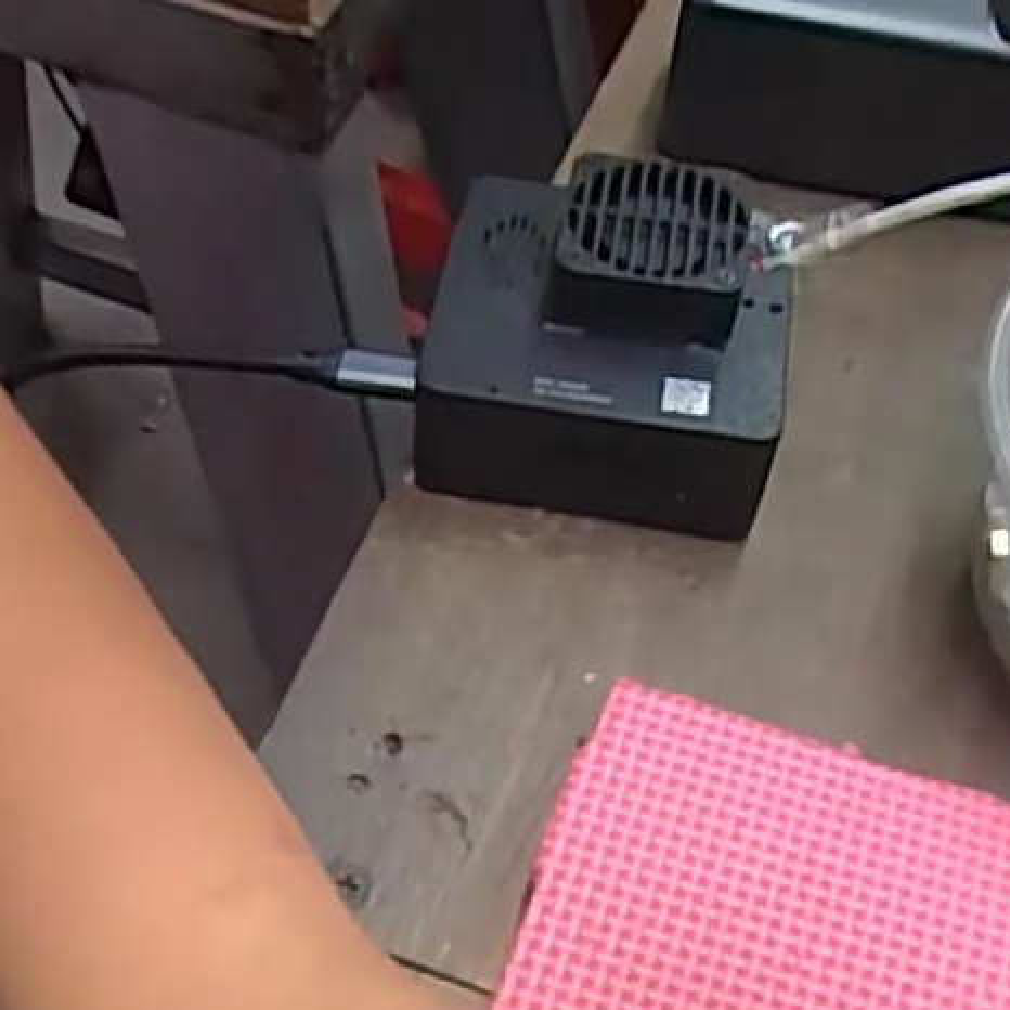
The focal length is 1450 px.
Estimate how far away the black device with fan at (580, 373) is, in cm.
32.4
